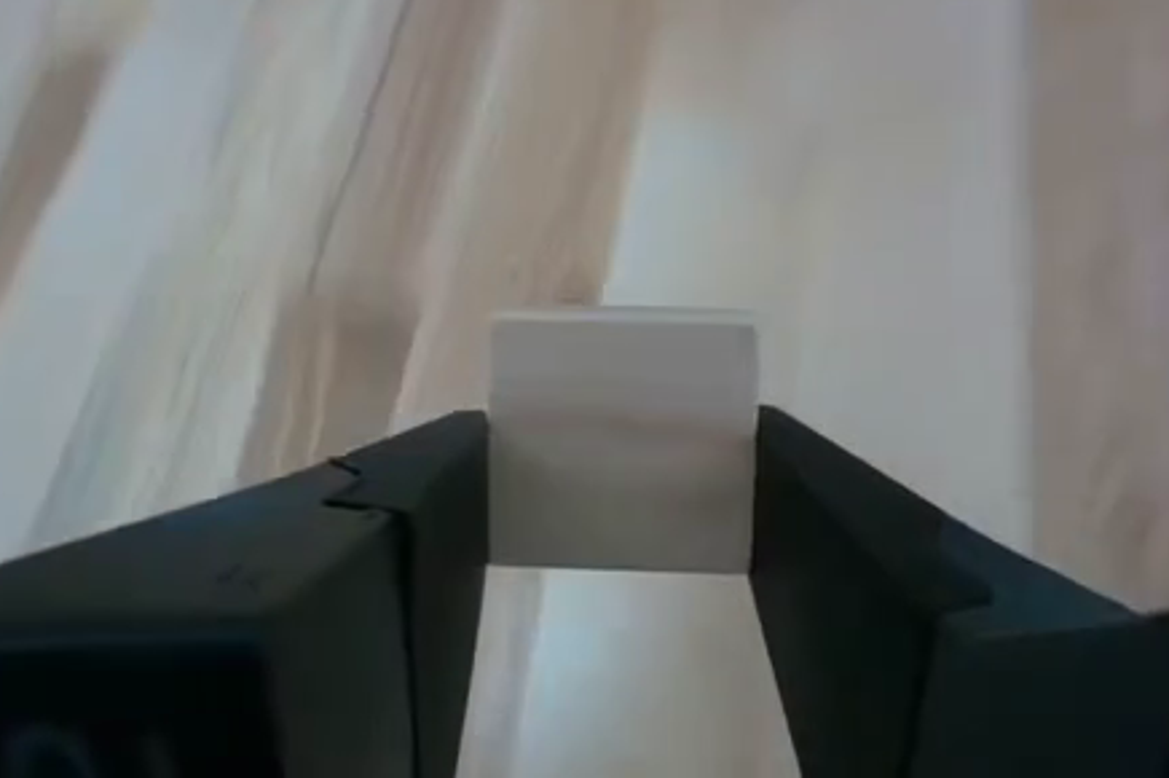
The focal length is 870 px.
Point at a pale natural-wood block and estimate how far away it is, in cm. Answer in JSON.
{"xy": [618, 393], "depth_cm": 9.8}
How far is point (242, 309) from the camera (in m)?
0.221
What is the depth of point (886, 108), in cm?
19.9
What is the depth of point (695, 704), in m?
0.158
